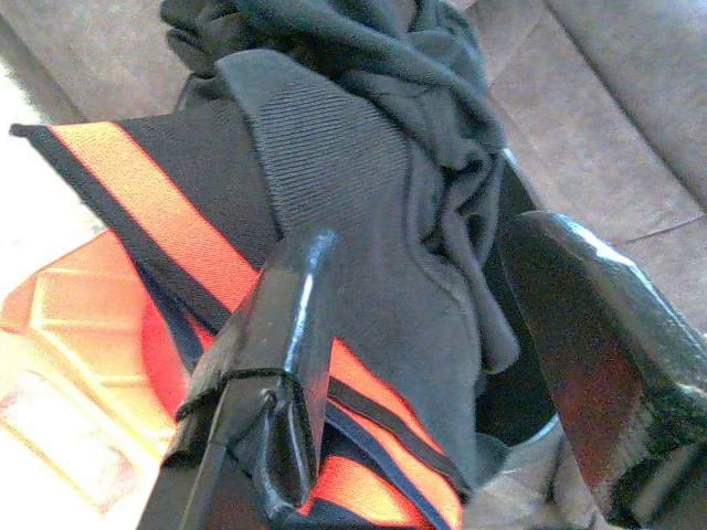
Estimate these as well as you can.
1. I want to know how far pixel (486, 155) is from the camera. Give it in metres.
0.201 metres, roughly.
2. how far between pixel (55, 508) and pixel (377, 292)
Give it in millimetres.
Just about 756 millimetres.
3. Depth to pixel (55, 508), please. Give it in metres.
Pixel (55, 508) sits about 0.651 metres away.
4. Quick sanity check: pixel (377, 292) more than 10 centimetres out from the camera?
yes
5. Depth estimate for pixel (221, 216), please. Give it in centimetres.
Depth: 11.8 centimetres.
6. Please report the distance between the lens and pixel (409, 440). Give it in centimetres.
Maybe 15.0 centimetres.
